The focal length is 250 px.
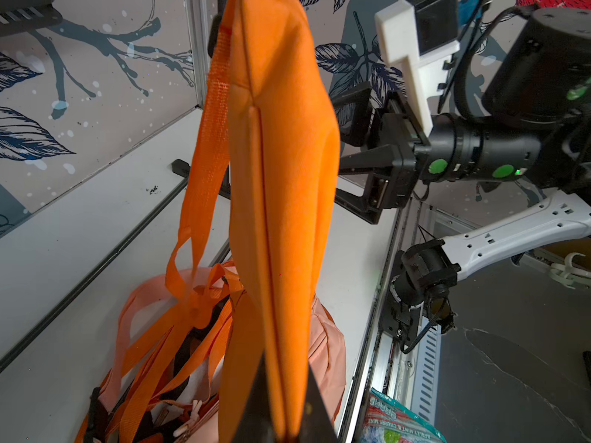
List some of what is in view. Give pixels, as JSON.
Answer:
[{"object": "webbing strap", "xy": [211, 126]}]

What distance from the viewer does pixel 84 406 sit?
13.81 inches

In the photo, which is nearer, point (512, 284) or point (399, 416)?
point (399, 416)

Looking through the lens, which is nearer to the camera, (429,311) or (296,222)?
(296,222)

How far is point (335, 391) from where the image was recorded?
0.363m

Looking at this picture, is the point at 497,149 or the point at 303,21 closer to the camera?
the point at 303,21

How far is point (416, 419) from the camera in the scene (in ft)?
1.339

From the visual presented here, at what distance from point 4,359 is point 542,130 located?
0.700 metres

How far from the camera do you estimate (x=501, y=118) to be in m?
0.212

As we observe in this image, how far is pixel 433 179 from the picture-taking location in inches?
9.62

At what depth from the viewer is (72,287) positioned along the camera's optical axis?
434mm

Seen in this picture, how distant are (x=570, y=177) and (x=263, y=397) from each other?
31.0 cm

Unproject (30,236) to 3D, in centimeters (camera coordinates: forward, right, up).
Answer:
(47.1, -53.6, -2.9)

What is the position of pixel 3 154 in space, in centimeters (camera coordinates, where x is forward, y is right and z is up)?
(44.1, -56.0, 12.0)

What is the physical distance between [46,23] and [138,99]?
0.348 meters

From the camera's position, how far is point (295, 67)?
0.070 m

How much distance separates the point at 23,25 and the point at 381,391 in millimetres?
727

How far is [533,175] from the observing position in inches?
9.72
